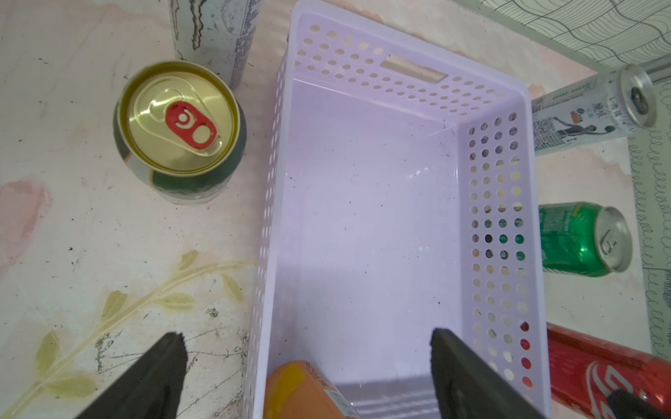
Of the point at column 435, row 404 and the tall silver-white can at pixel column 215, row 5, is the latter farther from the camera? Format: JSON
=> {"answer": false}
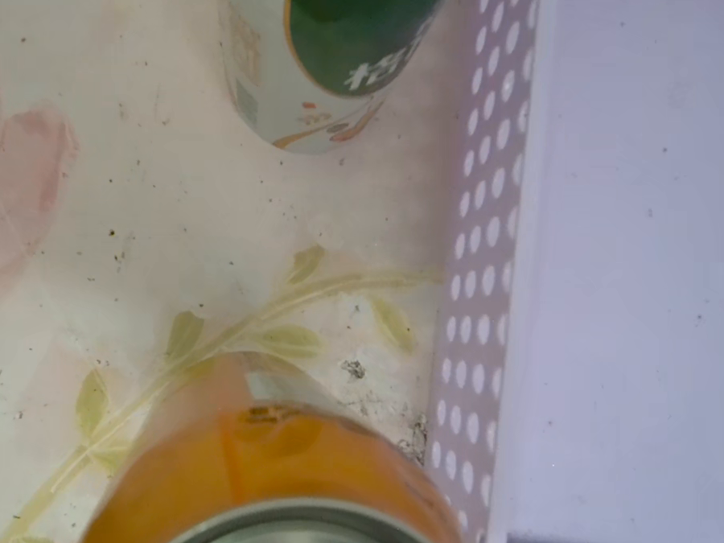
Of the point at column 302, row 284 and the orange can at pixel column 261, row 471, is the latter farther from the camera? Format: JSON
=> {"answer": false}
